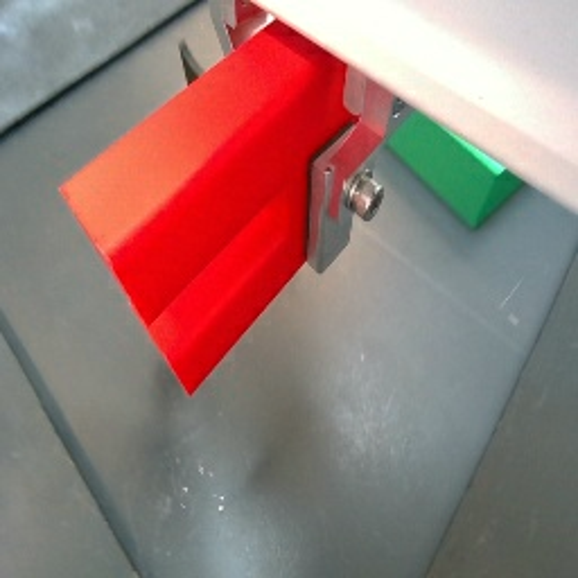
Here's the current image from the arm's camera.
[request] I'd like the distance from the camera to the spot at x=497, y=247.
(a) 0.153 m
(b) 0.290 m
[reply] (b)
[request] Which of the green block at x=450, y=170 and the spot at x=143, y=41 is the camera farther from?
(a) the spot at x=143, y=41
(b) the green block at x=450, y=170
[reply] (a)
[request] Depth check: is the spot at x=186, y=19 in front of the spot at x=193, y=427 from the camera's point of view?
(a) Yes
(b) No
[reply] (b)
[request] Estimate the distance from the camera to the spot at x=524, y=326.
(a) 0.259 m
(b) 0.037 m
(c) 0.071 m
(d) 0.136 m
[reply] (a)
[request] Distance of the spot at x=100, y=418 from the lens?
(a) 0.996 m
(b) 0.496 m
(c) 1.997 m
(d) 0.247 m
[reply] (d)
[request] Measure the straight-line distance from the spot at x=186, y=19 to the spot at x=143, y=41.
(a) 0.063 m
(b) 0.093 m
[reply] (a)
